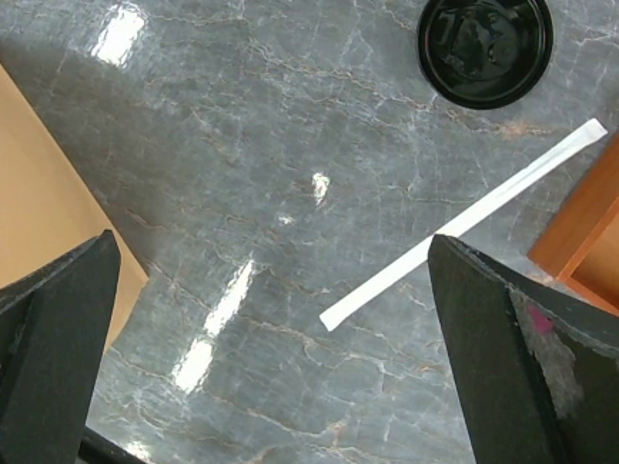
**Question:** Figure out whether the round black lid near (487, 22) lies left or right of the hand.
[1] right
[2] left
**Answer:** 1

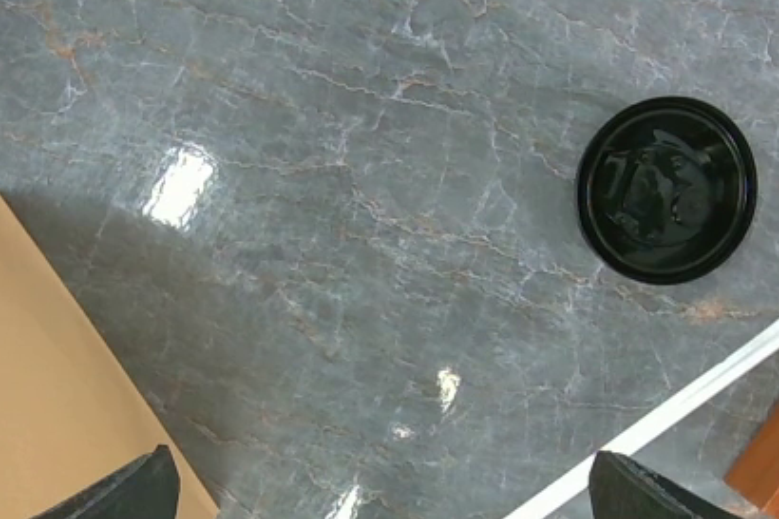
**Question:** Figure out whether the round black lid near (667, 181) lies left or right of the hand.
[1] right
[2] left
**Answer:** 1

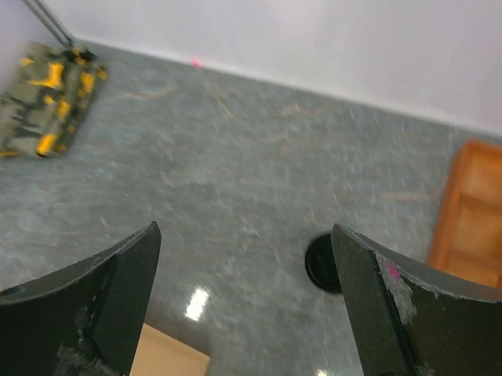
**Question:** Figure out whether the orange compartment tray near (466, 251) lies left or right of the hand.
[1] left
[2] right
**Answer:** 2

